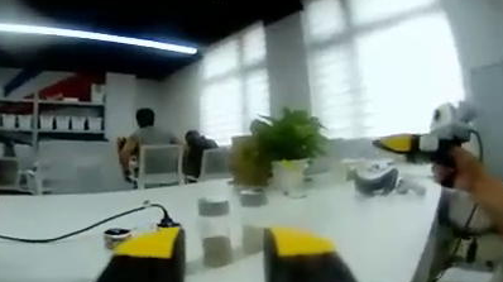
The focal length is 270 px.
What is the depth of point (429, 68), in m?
1.878
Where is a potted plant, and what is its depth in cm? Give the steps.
Location: (290, 141)
Edges: (265, 163), (321, 126)
Apparent span = √((321 - 265)² + (163 - 126)²) = 67 px
Actual span ≈ 31.0 cm
Depth = focal length · actual span / apparent span = 270 · 31.0 / 67 = 124.9 cm
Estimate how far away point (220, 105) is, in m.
4.349
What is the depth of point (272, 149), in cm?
118.5
